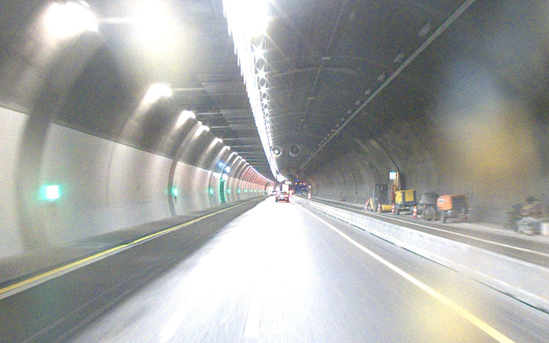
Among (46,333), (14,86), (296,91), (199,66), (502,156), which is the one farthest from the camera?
(296,91)

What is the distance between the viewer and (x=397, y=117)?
42.1m

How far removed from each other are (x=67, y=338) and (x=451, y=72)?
24.3m

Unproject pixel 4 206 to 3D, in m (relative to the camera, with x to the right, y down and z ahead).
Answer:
(-5.82, 0.72, 13.50)

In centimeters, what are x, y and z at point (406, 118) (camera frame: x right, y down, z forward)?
(858, -325, 4028)

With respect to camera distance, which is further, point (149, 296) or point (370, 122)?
point (370, 122)

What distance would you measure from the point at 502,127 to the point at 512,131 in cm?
90

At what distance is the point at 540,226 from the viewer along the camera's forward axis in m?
22.4

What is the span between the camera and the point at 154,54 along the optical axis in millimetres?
17690

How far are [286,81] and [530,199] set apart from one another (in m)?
18.8

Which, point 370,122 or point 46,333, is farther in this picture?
point 370,122

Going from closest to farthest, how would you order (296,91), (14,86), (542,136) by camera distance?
1. (14,86)
2. (542,136)
3. (296,91)

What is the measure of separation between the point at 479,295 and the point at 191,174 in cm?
3464

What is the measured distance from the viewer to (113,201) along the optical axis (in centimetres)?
2242

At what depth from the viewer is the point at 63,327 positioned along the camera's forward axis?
688 cm

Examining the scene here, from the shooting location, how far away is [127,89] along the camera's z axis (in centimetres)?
1982

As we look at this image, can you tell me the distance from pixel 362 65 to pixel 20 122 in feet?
74.1

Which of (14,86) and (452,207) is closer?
(14,86)

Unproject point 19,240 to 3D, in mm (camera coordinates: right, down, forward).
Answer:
(-5665, 1471, 13923)

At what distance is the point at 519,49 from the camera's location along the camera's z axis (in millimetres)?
21278

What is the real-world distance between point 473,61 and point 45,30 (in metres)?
17.5

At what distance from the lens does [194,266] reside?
1240cm

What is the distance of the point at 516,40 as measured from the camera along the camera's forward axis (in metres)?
20.8
